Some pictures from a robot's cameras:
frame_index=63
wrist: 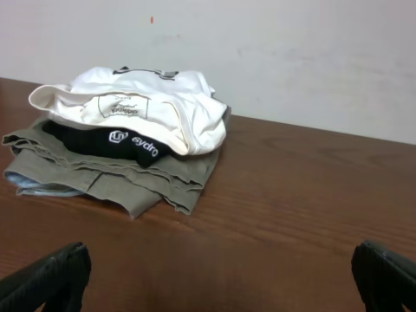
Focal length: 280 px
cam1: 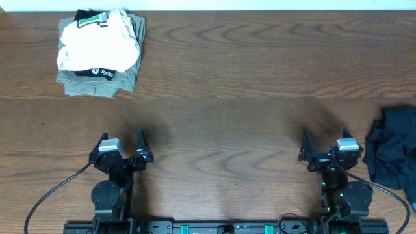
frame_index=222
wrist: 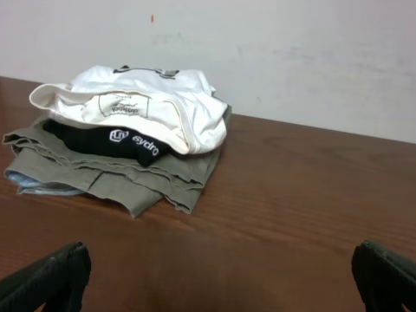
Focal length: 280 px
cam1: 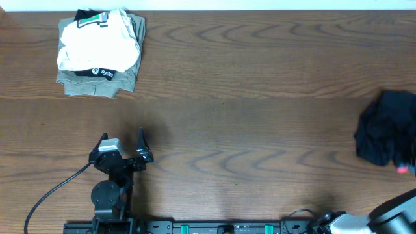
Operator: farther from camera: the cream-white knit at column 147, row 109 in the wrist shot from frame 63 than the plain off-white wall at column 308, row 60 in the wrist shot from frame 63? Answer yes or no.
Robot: No
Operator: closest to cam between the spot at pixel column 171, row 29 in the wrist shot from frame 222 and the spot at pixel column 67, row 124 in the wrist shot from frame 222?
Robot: The spot at pixel column 67, row 124 in the wrist shot from frame 222
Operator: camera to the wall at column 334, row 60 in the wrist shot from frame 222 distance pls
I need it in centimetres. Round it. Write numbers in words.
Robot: Fifty-three centimetres
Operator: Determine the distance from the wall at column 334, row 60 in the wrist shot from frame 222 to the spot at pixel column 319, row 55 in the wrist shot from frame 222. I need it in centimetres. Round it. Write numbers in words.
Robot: Three centimetres
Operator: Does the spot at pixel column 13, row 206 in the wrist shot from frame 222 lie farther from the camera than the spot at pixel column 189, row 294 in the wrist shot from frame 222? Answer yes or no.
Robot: Yes
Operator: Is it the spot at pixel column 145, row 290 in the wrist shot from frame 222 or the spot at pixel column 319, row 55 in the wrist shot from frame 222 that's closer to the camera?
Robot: The spot at pixel column 145, row 290 in the wrist shot from frame 222
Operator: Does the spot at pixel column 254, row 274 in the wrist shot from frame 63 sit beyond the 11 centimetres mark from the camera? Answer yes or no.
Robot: Yes
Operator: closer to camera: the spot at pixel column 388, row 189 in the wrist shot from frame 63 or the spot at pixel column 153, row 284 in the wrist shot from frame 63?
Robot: The spot at pixel column 153, row 284 in the wrist shot from frame 63
